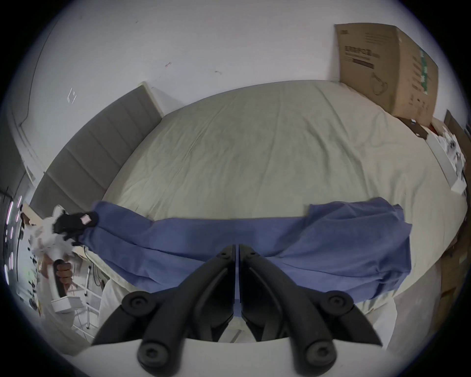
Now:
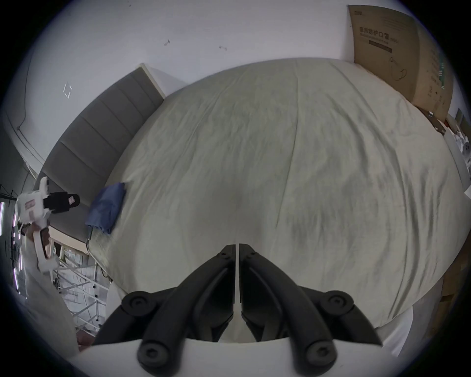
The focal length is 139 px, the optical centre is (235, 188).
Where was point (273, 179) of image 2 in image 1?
[247, 192]
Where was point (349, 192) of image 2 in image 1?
[311, 199]
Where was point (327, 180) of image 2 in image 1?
[292, 191]
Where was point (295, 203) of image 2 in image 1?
[264, 209]
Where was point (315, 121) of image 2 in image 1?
[288, 143]
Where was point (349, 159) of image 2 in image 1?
[314, 173]
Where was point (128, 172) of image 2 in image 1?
[128, 184]
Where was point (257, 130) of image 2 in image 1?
[239, 152]
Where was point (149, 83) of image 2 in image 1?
[150, 102]
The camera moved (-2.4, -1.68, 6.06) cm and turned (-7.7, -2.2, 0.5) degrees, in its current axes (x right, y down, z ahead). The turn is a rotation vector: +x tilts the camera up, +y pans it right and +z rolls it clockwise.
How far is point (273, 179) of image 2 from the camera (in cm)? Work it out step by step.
Same point in image 1: (247, 192)
Lens distortion: small
Corrected for the turn = (247, 192) rotated by (7.7, 2.2, -0.5) degrees = (252, 173)
Parallax in x = 252 - 273 = -21 px
Pixels from centre = 252 - 235 = 17 px
Depth = (focal length · move right - pixels from centre · move ahead) / parallax = (139 · (-2.4) - 17 · 6.06) / (-21) = (-333.6 - 103.02) / (-21) = -436.62 / (-21) = 20.8 cm
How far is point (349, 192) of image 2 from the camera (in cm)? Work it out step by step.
Same point in image 1: (311, 199)
Lens distortion: too large to triangulate
Depth by eye ≈ 16.4 cm
